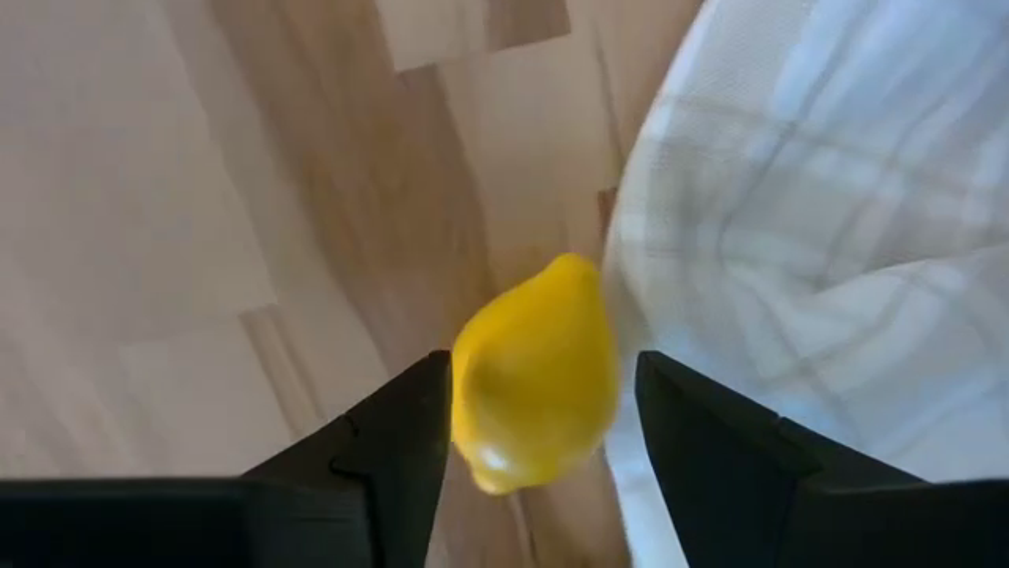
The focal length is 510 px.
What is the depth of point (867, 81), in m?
0.121
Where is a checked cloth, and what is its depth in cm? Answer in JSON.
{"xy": [820, 237], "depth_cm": 13.5}
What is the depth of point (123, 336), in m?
0.133
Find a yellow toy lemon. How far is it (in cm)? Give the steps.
Position in the image: (536, 379)
Opposite edges: (510, 289), (554, 481)
Size in pixels = √((554 − 510)² + (481 − 289)²) = 197 px
Actual size ≈ 4.8 cm
Depth = focal length × actual size / size in pixels = 510 × 4.8 / 197 = 12.4 cm
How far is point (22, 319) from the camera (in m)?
0.127
